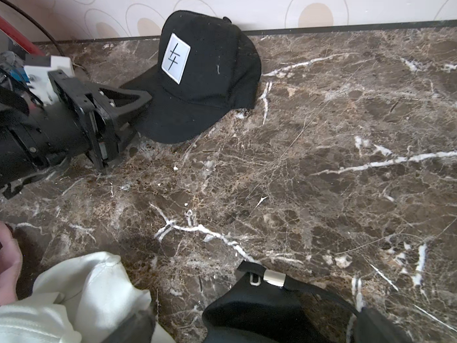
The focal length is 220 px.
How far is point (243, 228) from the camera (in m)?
0.265
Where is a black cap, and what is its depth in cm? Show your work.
Pixel: (203, 80)
Opposite edges: (158, 141), (235, 25)
Apparent size = √((235 − 158)² + (141 − 25)²) = 139 px
Physical size ≈ 18.8 cm
Depth = focal length × physical size ÷ apparent size = 220 × 18.8 ÷ 139 = 29.8 cm
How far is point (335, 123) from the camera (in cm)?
28.4
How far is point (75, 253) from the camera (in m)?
0.306
